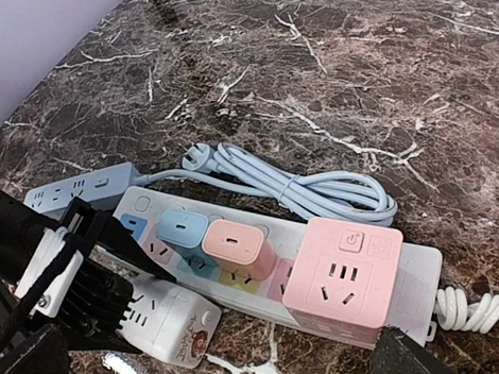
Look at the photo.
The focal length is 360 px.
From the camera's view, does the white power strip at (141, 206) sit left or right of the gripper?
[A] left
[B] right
A
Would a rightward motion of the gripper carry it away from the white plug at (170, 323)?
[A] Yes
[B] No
A
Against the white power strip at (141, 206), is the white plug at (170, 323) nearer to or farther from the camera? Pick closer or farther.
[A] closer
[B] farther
A
